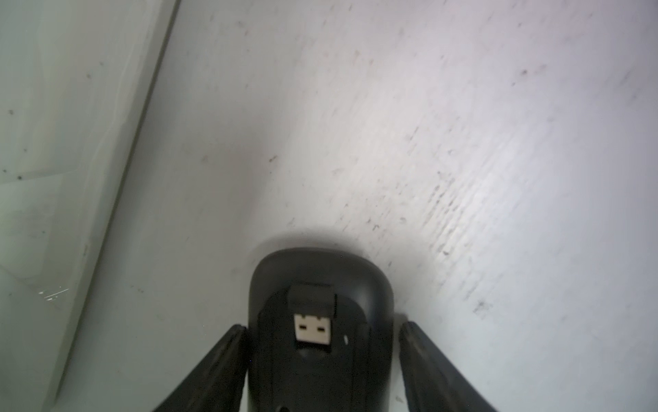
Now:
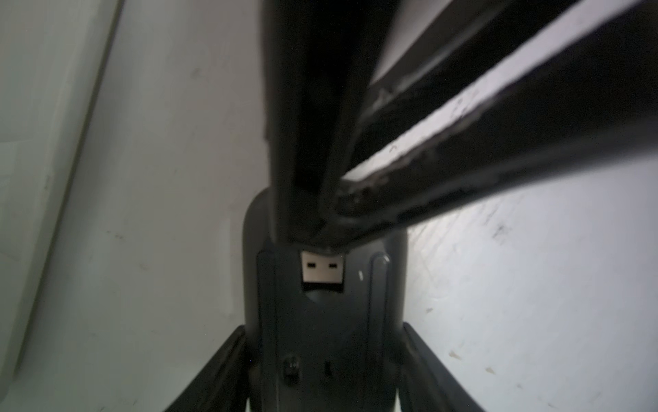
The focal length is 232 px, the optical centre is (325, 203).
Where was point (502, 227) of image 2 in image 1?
[482, 303]
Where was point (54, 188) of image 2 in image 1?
[91, 250]
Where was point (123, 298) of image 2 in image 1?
[143, 342]
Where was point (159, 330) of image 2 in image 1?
[172, 372]
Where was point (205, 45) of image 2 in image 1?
[212, 138]
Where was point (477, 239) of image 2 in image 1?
[458, 313]
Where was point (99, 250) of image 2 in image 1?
[125, 302]
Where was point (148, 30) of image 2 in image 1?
[167, 126]
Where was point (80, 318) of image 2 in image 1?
[108, 357]
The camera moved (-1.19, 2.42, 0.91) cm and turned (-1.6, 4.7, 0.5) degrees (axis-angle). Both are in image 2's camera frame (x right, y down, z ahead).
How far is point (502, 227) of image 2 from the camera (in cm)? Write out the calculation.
In image 1: (482, 303)
Lens distortion: small
Without the rotation = (482, 303) rotated by (1.6, -4.7, -0.5) degrees = (455, 290)
Disparity in y = 290 − 227 = 63 px
Pixels from centre = 290 − 203 = 87 px
Depth = (focal length × move down − pixels from centre × move ahead) ÷ disparity = (232 × 2.42 − 87 × 0.91) ÷ 63 = (561.44 − 79.17) ÷ 63 = 482.27 ÷ 63 = 7.7 cm
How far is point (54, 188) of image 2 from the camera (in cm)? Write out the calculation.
In image 1: (91, 250)
Lens distortion: small
Without the rotation = (91, 250) rotated by (1.6, -4.7, -0.5) degrees = (51, 250)
Disparity in y = 250 − 188 = 62 px
Pixels from centre = 250 − 203 = 47 px
Depth = (focal length × move down − pixels from centre × move ahead) ÷ disparity = (232 × 2.42 − 47 × 0.91) ÷ 62 = (561.44 − 42.77) ÷ 62 = 518.67 ÷ 62 = 8.4 cm
